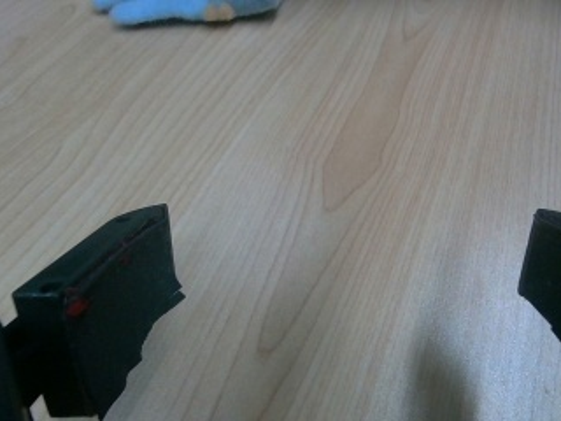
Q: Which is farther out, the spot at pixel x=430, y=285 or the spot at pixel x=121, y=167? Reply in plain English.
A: Between the spot at pixel x=430, y=285 and the spot at pixel x=121, y=167, the object deeper in the scene is the spot at pixel x=121, y=167.
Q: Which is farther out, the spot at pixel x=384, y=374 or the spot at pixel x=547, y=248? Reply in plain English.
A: Between the spot at pixel x=384, y=374 and the spot at pixel x=547, y=248, the object deeper in the scene is the spot at pixel x=384, y=374.
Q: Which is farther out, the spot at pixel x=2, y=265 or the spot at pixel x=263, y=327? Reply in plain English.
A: Between the spot at pixel x=2, y=265 and the spot at pixel x=263, y=327, the object deeper in the scene is the spot at pixel x=2, y=265.
